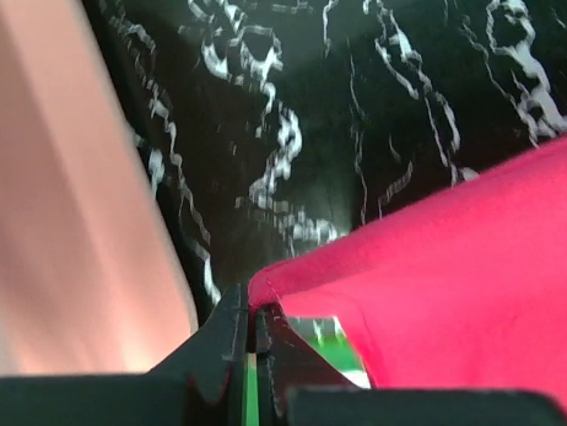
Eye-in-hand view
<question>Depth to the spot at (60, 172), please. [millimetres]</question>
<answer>About 351 millimetres.</answer>
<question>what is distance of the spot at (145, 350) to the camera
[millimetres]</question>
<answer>About 352 millimetres.</answer>
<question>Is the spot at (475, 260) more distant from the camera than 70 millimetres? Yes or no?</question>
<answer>Yes.</answer>
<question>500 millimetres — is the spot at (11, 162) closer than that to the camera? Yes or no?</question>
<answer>Yes.</answer>
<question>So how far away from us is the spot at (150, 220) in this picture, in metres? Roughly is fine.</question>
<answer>About 0.34 metres.</answer>
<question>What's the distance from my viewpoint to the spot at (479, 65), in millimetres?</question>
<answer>About 302 millimetres.</answer>
